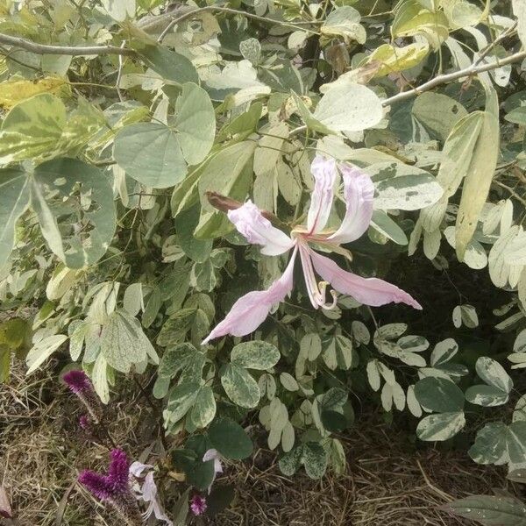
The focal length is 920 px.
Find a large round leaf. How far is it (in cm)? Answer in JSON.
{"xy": [195, 123], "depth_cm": 44.0}
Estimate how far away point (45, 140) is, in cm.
42.0
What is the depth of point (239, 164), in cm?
45.9
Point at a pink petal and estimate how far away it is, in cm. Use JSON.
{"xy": [360, 285], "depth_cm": 42.6}
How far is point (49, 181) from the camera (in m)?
0.432
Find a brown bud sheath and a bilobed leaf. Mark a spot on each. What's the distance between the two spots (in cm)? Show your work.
Brown bud sheath: pixel (235, 205), depth ≈ 41.0 cm
Bilobed leaf: pixel (479, 174), depth ≈ 42.8 cm
Offset across the image ≈ 11.4 cm
Depth offset = 42.8 − 41.0 = 1.8 cm
Distance = √(offset across the image² + depth offset²) = √(11.4² + 1.8²) = 11.5 cm
